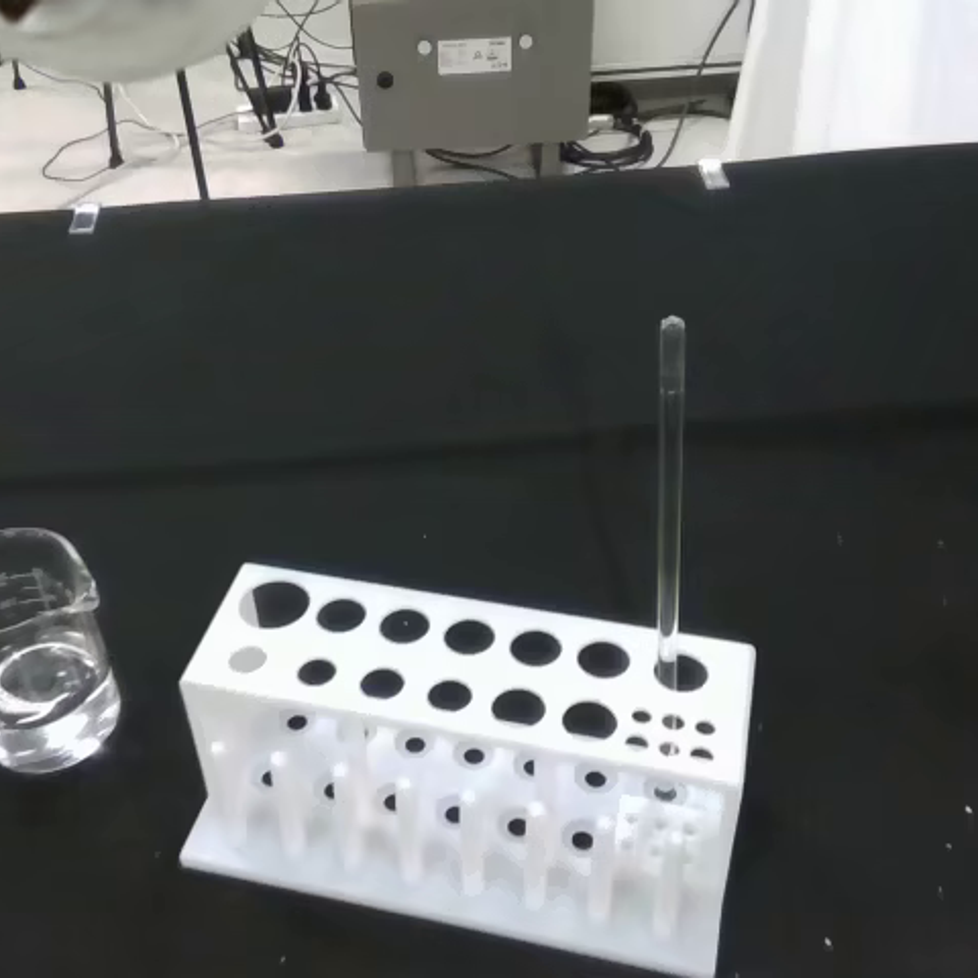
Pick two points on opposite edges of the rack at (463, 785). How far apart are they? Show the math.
Actual size ≈ 22.8 cm
Edge pixels: (190, 723), (739, 813)
Apparent size = sqrt((739 - 190)^2 + (813 - 723)^2) = 556 px
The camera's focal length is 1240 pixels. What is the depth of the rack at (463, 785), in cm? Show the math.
Distance = focal length * actual size / apparent size = 1240 * 22.8 / 556 = 50.8 cm
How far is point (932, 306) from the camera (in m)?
0.856
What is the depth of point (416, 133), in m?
2.434
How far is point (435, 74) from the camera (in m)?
2.358
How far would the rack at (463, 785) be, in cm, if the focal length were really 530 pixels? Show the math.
Distance = focal length * actual size / apparent size = 530 * 22.8 / 556 = 21.7 cm
